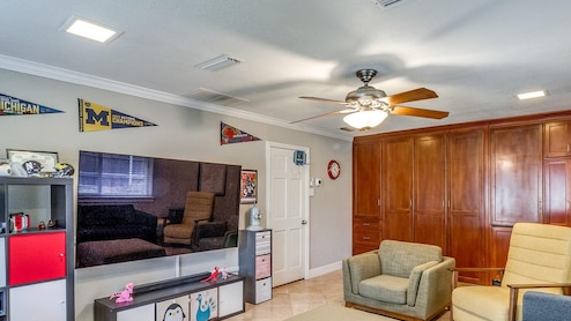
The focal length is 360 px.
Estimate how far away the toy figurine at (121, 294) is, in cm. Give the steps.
Endpoints: (110, 299), (132, 283)
True size ~ 24.6 cm
Size in the image = sqrt((132 - 110)**2 + (299 - 283)**2) = 27 px
Distance from the camera = focal length * true size / size in the image = 360 * 24.6 / 27 = 328.0 cm
